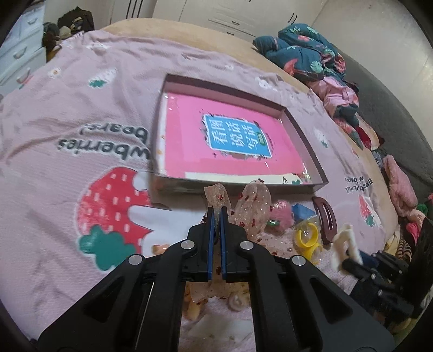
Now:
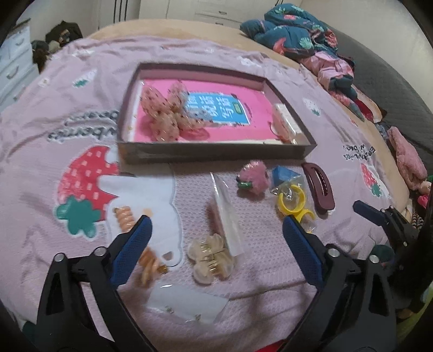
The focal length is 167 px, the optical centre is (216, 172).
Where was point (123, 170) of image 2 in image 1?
[155, 200]
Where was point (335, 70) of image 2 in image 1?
[342, 98]
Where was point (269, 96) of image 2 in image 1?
[287, 126]
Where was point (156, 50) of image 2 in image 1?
[178, 59]
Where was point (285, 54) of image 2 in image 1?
[294, 75]
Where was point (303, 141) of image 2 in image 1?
[317, 178]
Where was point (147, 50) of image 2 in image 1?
[168, 57]
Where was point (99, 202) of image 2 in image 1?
[132, 236]
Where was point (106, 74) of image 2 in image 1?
[126, 78]
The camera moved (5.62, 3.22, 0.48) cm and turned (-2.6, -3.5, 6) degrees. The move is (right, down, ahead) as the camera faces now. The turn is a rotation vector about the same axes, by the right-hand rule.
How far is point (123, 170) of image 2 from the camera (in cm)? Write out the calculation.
Same point in image 1: (155, 200)
Lens distortion: too large to triangulate
Depth by eye ≈ 17.5 cm
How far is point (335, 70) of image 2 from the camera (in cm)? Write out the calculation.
Same point in image 1: (342, 98)
Lens distortion: too large to triangulate
Depth by eye ≈ 63.7 cm
